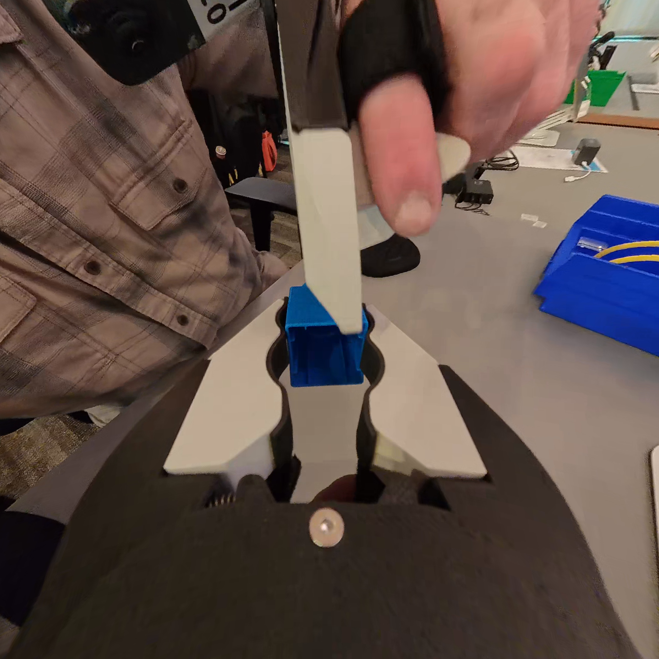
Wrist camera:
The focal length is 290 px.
Point (613, 506) or the blue bin located at (607, 281), farther from camera?
That's the blue bin located at (607, 281).
what depth is the grey worktop located at (482, 322) at
In cm, please. Roughly is fine.
Maybe 41 centimetres.
Point (531, 422) and the blue block located at (323, 353): which of them is farther from the lens?
Point (531, 422) sits farther back.
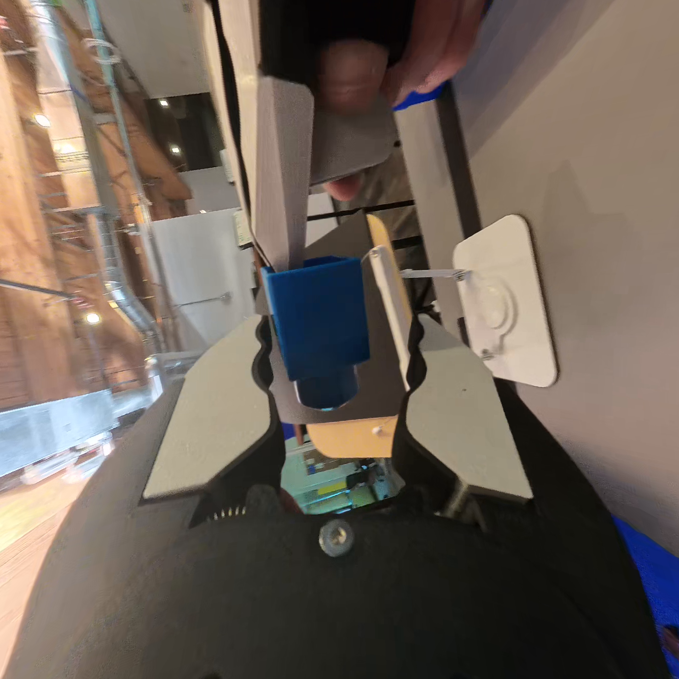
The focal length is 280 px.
The white plate located at (503, 301) or the bench located at (606, 220), farther from camera?
That's the white plate.
what depth is point (270, 77) at
In cm, please. Roughly is fine.
Maybe 7 centimetres.
Point (96, 173) and point (455, 199): which of them is farther from the lens?
Point (96, 173) sits farther back.
